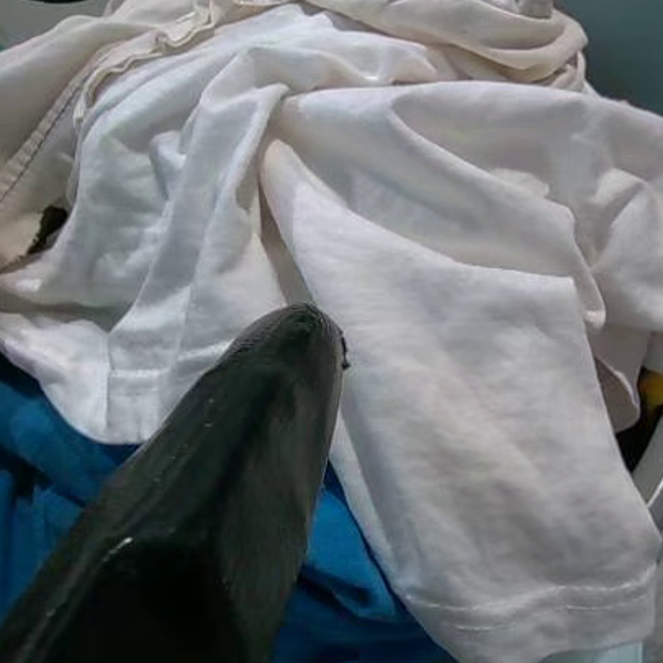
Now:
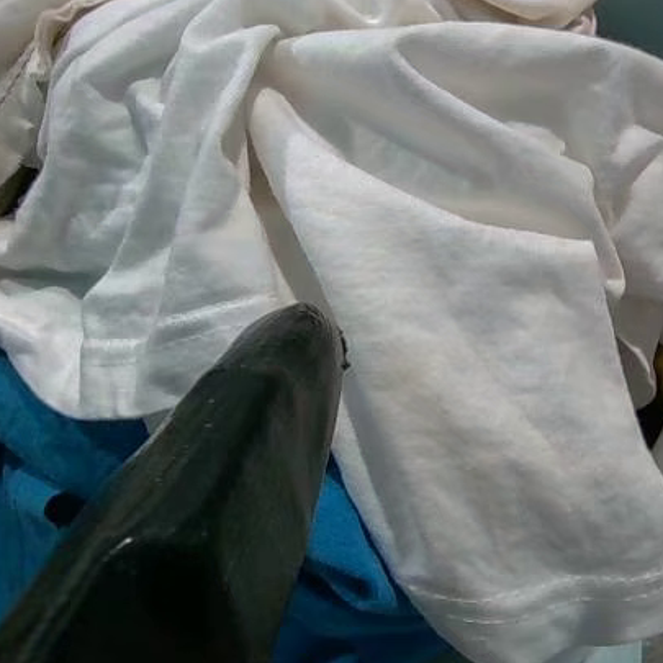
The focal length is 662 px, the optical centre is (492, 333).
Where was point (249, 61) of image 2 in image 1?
[260, 119]
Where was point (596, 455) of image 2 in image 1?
[577, 475]
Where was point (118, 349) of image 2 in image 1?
[142, 379]
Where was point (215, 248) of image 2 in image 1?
[230, 289]
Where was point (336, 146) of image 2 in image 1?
[338, 194]
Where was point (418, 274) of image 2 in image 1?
[412, 310]
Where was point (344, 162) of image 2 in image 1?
[346, 210]
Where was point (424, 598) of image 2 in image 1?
[420, 606]
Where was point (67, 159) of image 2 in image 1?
[96, 205]
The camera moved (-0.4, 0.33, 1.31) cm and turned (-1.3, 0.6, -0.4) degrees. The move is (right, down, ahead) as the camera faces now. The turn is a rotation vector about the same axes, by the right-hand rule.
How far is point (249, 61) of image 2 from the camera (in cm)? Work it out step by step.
Match in image 1: (260, 119)
Lens distortion: small
Without the rotation = (260, 119) rotated by (1.3, -0.6, 0.4) degrees = (252, 100)
Disparity in y = 100 - 61 = 39 px
Pixels from centre = 100 - 333 = -233 px
Depth = (focal length · move down - pixels from centre · move ahead) / disparity = (662 · 0.33 - (-233) · 1.31) / 39 = (218.46 - (-305.23)) / 39 = 523.69 / 39 = 13.4 cm
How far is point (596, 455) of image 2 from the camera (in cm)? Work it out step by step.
Match in image 1: (577, 475)
Lens distortion: small
Without the rotation = (577, 475) rotated by (1.3, -0.6, 0.4) degrees = (569, 460)
Disparity in x = 569 - 596 = -27 px
Pixels from centre = 569 - 492 = 77 px
Depth = (focal length · move right - pixels from centre · move ahead) / disparity = (662 · (-0.4) - 77 · 1.31) / (-27) = (-264.8 - 100.87) / (-27) = -365.67 / (-27) = 13.5 cm
